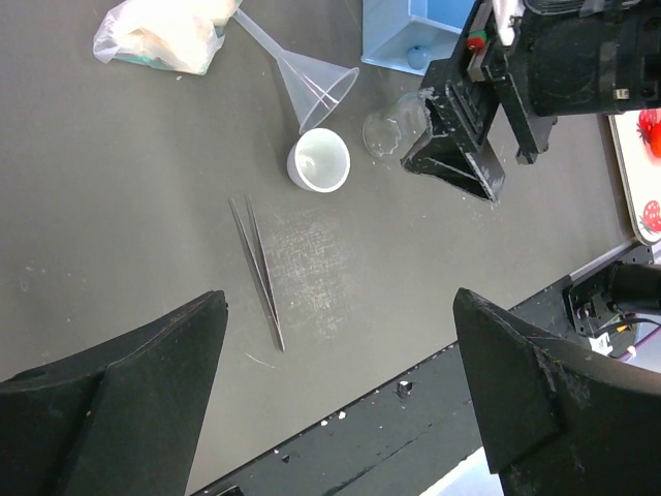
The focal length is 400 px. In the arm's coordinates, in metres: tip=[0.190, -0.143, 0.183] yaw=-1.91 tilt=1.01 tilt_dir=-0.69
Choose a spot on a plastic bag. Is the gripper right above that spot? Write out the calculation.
Plastic bag: at (170, 35)
Spot straight below the gripper: (231, 284)
Error right in the picture ≈ -0.049 m
Error up in the picture ≈ 0.154 m
Picture right, in the arm's axes = (cos(yaw), sin(yaw)) = (cos(-1.91), sin(-1.91)) = (-0.333, -0.943)
Picture up, in the arm's axes = (-sin(yaw), cos(yaw)) = (0.943, -0.333)
Move = error right * picture right + error up * picture up = -0.049 * (-0.333, -0.943) + 0.154 * (0.943, -0.333) = (0.162, -0.005) m
New position = tip + move = (0.190, -0.143) + (0.162, -0.005) = (0.352, -0.148) m
Distance to move = sqrt(0.162^2 + (-0.005)^2) = 0.162 m
Lined up (within 0.02 m)? 0.162 >= 0.02, so no
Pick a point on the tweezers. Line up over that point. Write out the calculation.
Tweezers: at (260, 269)
Spot straight below the gripper: (231, 284)
Error right in the picture ≈ 0.023 m
Error up in the picture ≈ 0.011 m
Picture right, in the arm's axes = (cos(yaw), sin(yaw)) = (cos(-1.91), sin(-1.91)) = (-0.333, -0.943)
Picture up, in the arm's axes = (-sin(yaw), cos(yaw)) = (0.943, -0.333)
Move = error right * picture right + error up * picture up = 0.023 * (-0.333, -0.943) + 0.011 * (0.943, -0.333) = (0.003, -0.025) m
New position = tip + move = (0.190, -0.143) + (0.003, -0.025) = (0.193, -0.168) m
Distance to move = sqrt(0.003^2 + (-0.025)^2) = 0.025 m
Already lined up (within 0.02 m)? 0.025 >= 0.02, so no
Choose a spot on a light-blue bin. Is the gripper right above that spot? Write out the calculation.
Light-blue bin: at (407, 33)
Spot straight below the gripper: (231, 284)
Error right in the picture ≈ 0.116 m
Error up in the picture ≈ 0.189 m
Picture right, in the arm's axes = (cos(yaw), sin(yaw)) = (cos(-1.91), sin(-1.91)) = (-0.333, -0.943)
Picture up, in the arm's axes = (-sin(yaw), cos(yaw)) = (0.943, -0.333)
Move = error right * picture right + error up * picture up = 0.116 * (-0.333, -0.943) + 0.189 * (0.943, -0.333) = (0.140, -0.172) m
New position = tip + move = (0.190, -0.143) + (0.140, -0.172) = (0.330, -0.315) m
Distance to move = sqrt(0.140^2 + (-0.172)^2) = 0.222 m
Lined up (within 0.02 m)? 0.222 >= 0.02, so no
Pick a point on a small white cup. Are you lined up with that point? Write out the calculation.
Small white cup: at (317, 162)
Spot straight below the gripper: (231, 284)
Error right in the picture ≈ 0.062 m
Error up in the picture ≈ 0.094 m
Picture right, in the arm's axes = (cos(yaw), sin(yaw)) = (cos(-1.91), sin(-1.91)) = (-0.333, -0.943)
Picture up, in the arm's axes = (-sin(yaw), cos(yaw)) = (0.943, -0.333)
Move = error right * picture right + error up * picture up = 0.062 * (-0.333, -0.943) + 0.094 * (0.943, -0.333) = (0.068, -0.090) m
New position = tip + move = (0.190, -0.143) + (0.068, -0.090) = (0.258, -0.233) m
Distance to move = sqrt(0.068^2 + (-0.090)^2) = 0.113 m
Lined up (within 0.02 m)? 0.113 >= 0.02, so no
